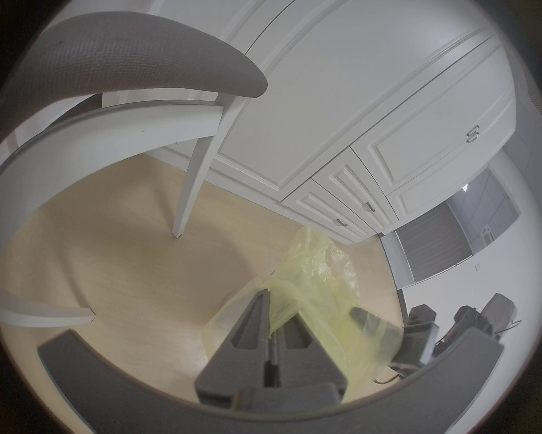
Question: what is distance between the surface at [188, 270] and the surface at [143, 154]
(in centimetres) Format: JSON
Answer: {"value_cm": 46.2}

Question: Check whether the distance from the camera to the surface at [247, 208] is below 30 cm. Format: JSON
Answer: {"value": false}

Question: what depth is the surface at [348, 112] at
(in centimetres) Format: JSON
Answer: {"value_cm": 33.1}

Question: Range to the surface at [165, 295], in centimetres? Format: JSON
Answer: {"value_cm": 29.5}

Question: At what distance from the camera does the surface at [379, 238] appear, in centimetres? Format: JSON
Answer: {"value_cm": 215.9}

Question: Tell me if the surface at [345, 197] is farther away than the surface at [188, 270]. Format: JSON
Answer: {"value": true}

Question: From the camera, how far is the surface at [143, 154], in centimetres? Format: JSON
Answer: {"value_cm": 41.7}

